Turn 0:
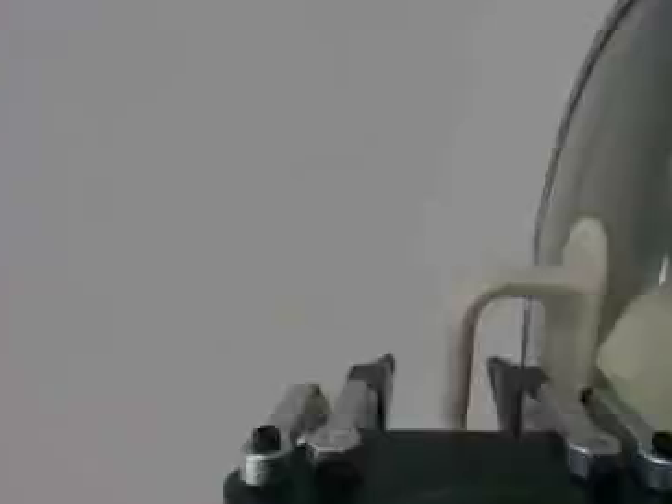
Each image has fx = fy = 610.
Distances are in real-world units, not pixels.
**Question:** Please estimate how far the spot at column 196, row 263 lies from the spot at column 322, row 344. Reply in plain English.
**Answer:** Straight line: 0.130 m.

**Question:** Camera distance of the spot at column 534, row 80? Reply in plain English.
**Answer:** It's roughly 0.499 m from the lens.

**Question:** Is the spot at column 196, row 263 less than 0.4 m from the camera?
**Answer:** no

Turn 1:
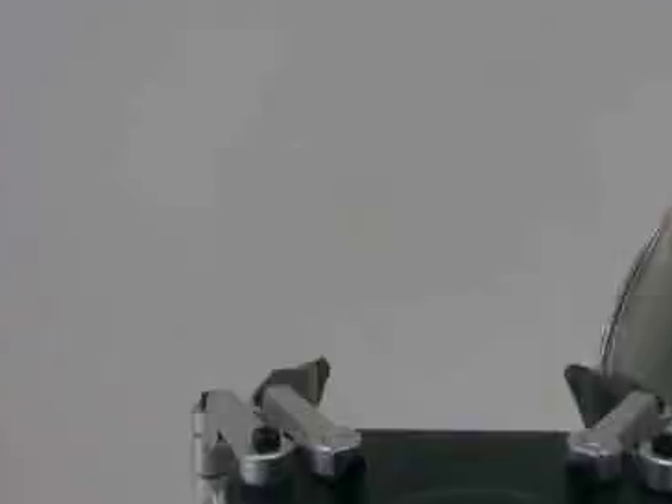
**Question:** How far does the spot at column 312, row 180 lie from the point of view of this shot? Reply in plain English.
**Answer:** 0.607 m, roughly.

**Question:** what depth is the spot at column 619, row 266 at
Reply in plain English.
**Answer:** 0.597 m, roughly.

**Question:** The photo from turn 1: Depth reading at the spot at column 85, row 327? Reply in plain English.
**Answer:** Its depth is about 0.649 m.

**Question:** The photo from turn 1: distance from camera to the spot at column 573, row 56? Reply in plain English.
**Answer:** Looks like 0.570 m.

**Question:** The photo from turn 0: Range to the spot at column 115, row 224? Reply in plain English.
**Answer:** Close to 0.545 m.

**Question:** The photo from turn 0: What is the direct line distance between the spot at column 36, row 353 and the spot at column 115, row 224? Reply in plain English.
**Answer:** About 0.135 m apart.

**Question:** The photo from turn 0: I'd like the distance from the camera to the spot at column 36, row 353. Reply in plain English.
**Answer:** 0.570 m.

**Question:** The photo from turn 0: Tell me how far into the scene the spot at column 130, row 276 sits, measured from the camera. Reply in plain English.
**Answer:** 0.552 m, roughly.

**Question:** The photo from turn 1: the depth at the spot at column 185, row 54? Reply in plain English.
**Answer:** About 0.594 m from the camera.

